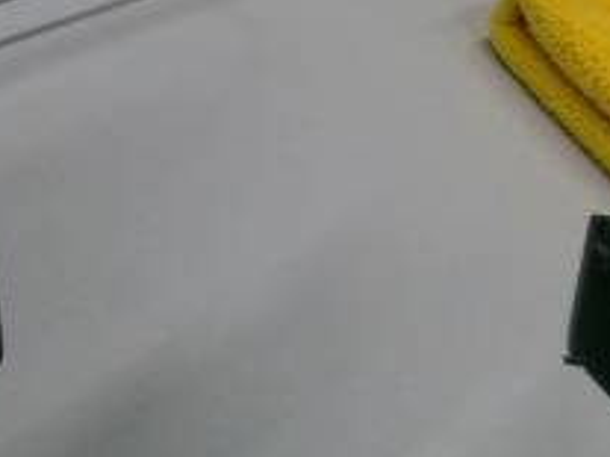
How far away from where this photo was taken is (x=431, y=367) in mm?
154

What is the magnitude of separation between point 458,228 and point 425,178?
0.018m

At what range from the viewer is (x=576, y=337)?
97mm

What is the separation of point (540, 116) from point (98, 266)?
0.482 feet

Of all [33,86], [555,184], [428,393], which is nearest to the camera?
[428,393]

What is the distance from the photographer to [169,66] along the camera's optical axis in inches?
7.60

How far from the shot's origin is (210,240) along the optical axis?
0.526 feet

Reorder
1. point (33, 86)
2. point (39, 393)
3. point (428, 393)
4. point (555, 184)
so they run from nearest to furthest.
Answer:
point (39, 393)
point (428, 393)
point (33, 86)
point (555, 184)

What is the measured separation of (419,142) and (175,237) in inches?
3.19

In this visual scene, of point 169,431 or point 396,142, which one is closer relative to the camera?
point 169,431

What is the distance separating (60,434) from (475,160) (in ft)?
0.448

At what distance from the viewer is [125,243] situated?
0.154 m

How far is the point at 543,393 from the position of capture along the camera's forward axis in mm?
156

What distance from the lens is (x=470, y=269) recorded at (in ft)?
0.565

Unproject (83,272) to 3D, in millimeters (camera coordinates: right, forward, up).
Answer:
(-53, 147, -11)

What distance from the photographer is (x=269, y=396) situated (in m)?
0.141

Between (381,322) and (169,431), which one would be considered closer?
(169,431)

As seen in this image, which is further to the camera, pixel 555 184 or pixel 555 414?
pixel 555 184

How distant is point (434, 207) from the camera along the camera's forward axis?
18.2 cm

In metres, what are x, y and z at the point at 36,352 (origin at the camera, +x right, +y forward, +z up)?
(-0.059, 0.134, -0.027)

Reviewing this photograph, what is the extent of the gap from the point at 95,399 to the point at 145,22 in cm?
12.6

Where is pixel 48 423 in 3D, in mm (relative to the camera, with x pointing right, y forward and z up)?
(-53, 126, -40)

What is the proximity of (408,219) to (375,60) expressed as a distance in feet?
0.211
